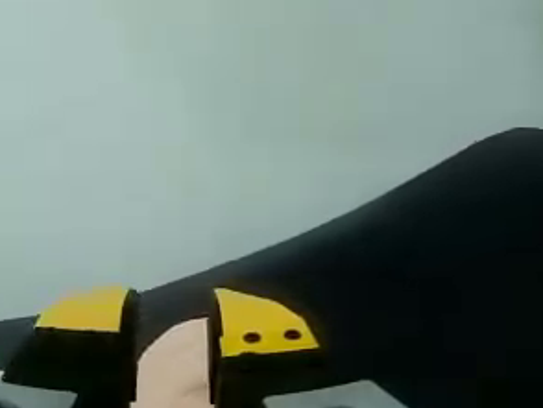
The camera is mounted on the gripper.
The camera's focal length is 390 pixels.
**Question:** What distance is pixel (333,176) from the camera at? Roughly is fine.
**Answer:** 18in

**Question:** Judging by depth only, is pixel (307,122) nearer to the viewer than pixel (449,222)? (yes/no)
**Answer:** No

**Question:** What's the distance to pixel (213,146) from the camera position? Roughly is fine.
**Answer:** 18in

